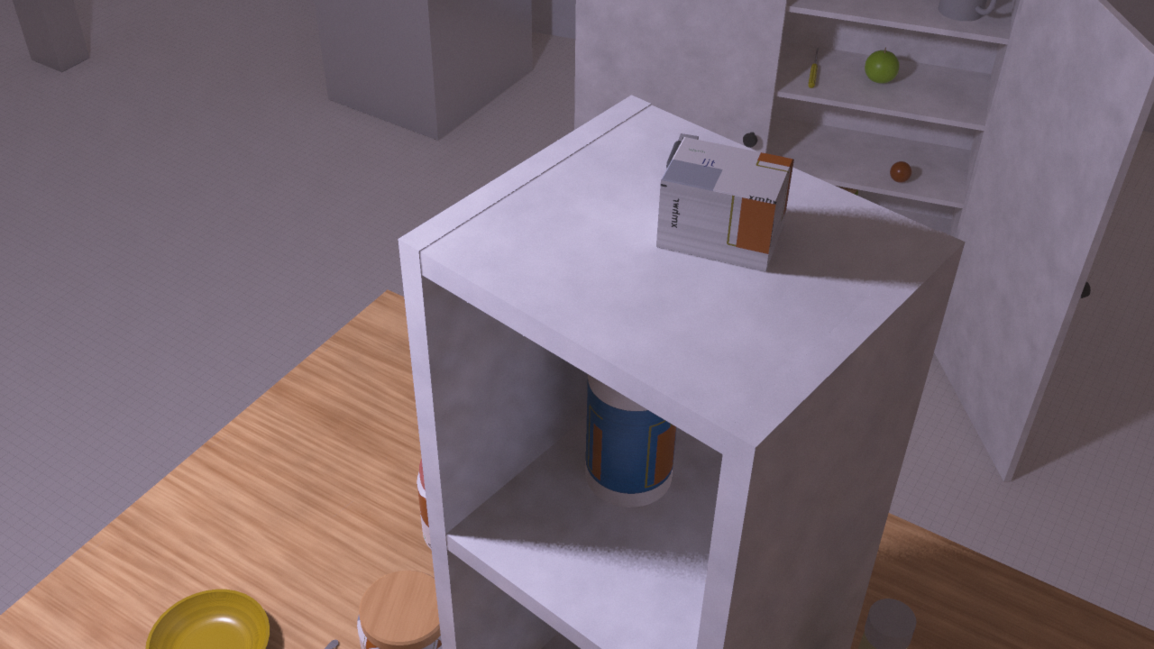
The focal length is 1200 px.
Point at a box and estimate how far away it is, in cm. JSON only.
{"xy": [723, 203], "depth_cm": 65.9}
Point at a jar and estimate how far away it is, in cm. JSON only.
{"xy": [400, 613], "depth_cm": 100.3}
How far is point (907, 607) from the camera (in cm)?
77.9
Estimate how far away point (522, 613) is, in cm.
101.7
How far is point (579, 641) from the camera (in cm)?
80.4
